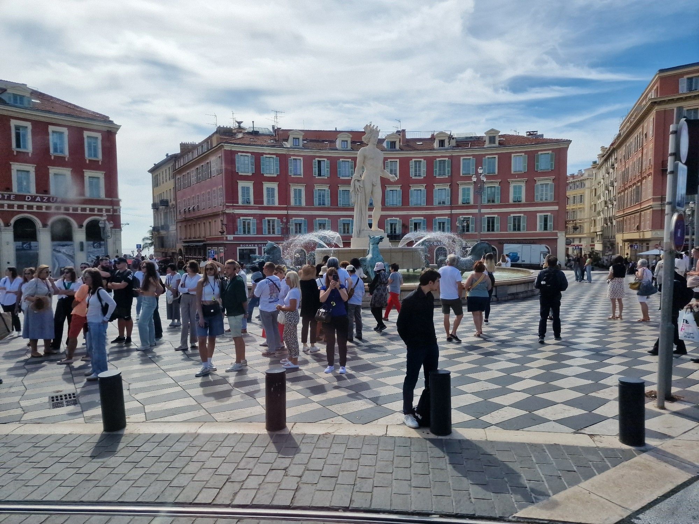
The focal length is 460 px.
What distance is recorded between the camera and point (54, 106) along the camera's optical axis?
3276 cm

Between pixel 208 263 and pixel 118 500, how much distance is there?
4.13 m

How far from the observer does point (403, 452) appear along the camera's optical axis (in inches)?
173

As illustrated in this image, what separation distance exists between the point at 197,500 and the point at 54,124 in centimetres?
3617

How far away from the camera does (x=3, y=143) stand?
30.2 metres

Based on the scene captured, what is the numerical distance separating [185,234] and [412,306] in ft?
182

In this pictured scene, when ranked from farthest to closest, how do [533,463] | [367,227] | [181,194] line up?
[181,194] > [367,227] > [533,463]

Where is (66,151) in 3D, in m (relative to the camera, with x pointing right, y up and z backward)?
(-20.26, 7.88, -32.57)

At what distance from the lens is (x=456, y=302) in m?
9.00

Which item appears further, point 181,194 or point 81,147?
point 181,194

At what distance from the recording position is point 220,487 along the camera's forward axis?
12.7ft

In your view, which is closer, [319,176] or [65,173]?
[65,173]

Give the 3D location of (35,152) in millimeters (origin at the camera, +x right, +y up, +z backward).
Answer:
(-21568, 7510, -31243)

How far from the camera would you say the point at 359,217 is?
2025 centimetres

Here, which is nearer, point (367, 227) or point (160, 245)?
point (367, 227)

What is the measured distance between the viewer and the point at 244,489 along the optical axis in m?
3.84

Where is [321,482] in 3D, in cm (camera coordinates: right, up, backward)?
(-24, -190, -393)

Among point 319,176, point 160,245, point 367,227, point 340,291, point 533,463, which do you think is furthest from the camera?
point 160,245

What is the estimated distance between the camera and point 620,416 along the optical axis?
4499 mm

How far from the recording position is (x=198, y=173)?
50569 millimetres

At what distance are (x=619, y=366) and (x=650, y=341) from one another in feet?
7.94

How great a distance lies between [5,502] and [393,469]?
128 inches

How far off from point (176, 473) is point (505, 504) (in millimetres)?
2848
